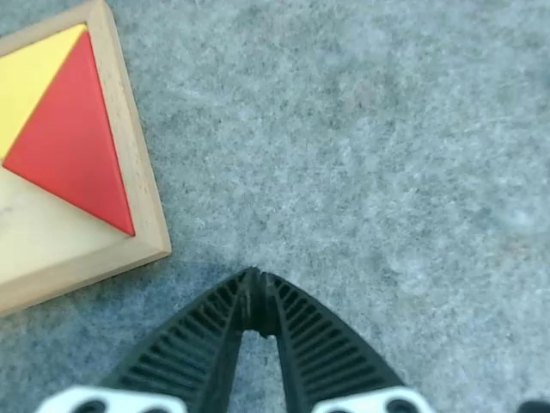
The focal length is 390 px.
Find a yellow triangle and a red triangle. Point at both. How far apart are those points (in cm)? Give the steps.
Yellow triangle: pixel (29, 68), depth ≈ 16.7 cm
Red triangle: pixel (64, 152), depth ≈ 15.5 cm
Gap in the image plane ≈ 4.4 cm
Depth gap = 16.7 − 15.5 = 1.2 cm
Distance = √(gap in the image plane² + depth gap²) = √(4.4² + 1.2²) = 4.6 cm
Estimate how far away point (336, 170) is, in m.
0.15
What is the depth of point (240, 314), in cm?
11.1
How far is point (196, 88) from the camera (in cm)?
16.4
